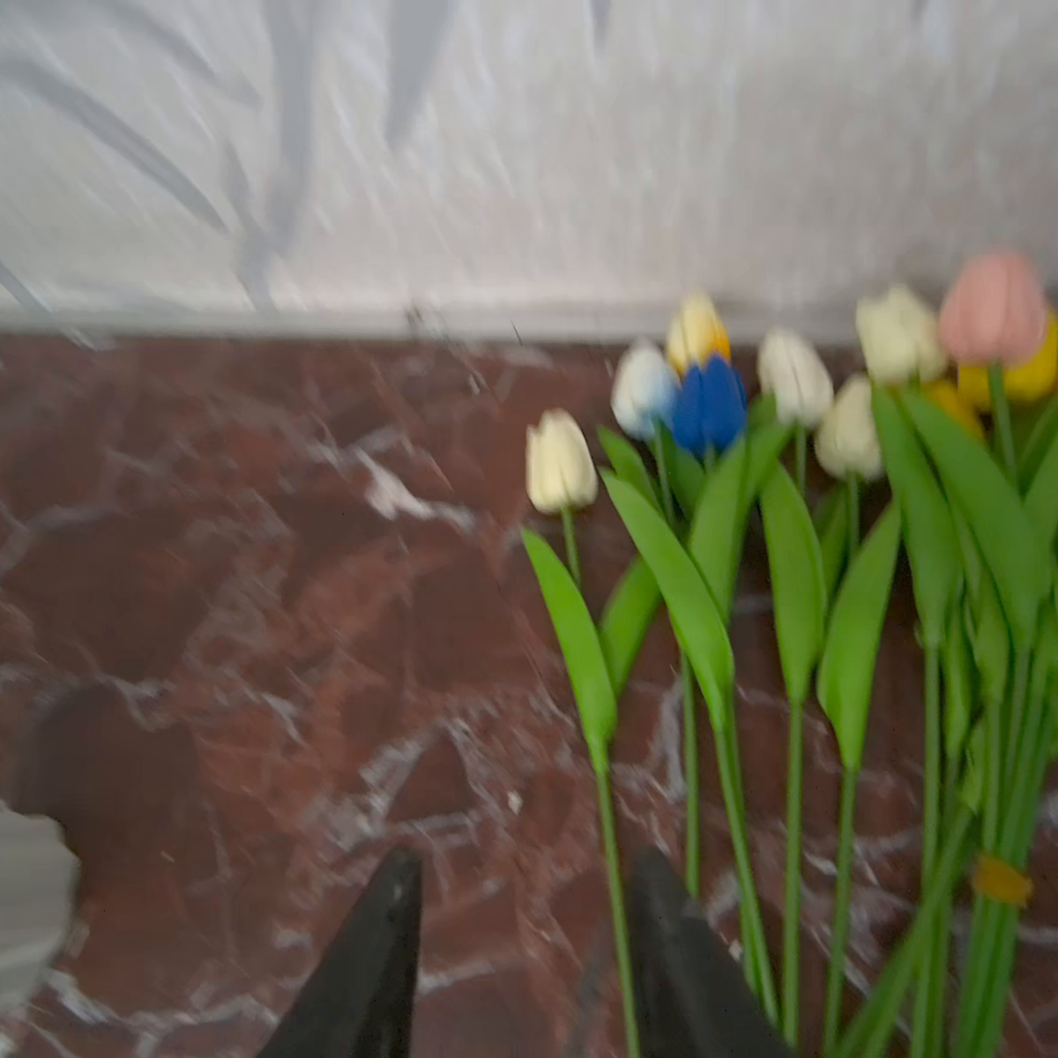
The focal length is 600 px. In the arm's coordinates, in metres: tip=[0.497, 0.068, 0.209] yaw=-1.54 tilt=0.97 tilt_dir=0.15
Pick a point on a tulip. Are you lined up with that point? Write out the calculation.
Tulip: at (894, 317)
Where the gripper would land if lowered vertically: (581, 874)
Error right in the picture ≈ 0.161 m
Error up in the picture ≈ 0.210 m
Picture right, in the arm's axes = (cos(yaw), sin(yaw)) = (cos(-1.54), sin(-1.54)) = (0.031, -1.000)
Picture up, in the arm's axes = (-sin(yaw), cos(yaw)) = (1.000, 0.031)
Move = error right * picture right + error up * picture up = 0.161 * (0.031, -1.000) + 0.210 * (1.000, 0.031) = (0.215, -0.154) m
Goal = tip + move = (0.497, 0.068) + (0.215, -0.154) = (0.712, -0.086) m
Distance to move = sqrt(0.215^2 + (-0.154)^2) = 0.264 m
Lined up (within 0.02 m)? 0.264 >= 0.02, so no
